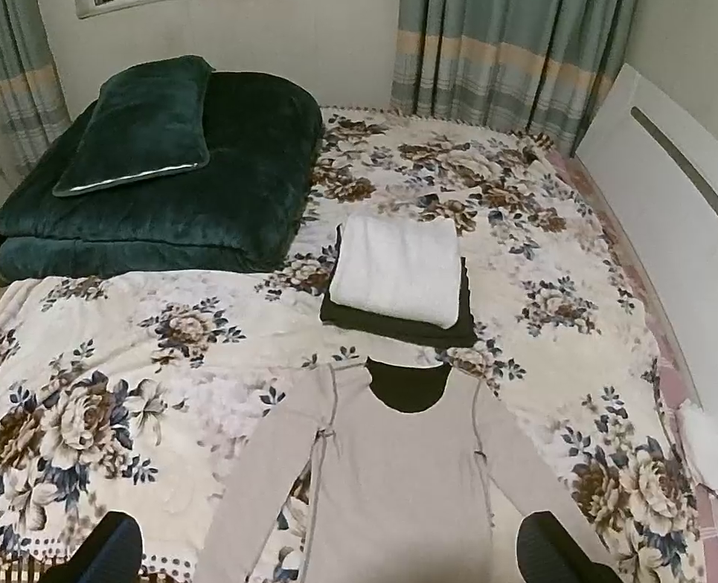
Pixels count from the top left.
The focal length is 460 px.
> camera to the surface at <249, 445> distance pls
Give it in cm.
About 72.0 cm
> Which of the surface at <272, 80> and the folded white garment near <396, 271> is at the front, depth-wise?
The folded white garment near <396, 271>
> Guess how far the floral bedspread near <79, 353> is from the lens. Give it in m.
About 0.825 m
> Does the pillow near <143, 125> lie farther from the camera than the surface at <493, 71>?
Nope
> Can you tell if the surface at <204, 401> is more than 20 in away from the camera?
Yep
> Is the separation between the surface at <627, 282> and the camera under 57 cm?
Nope
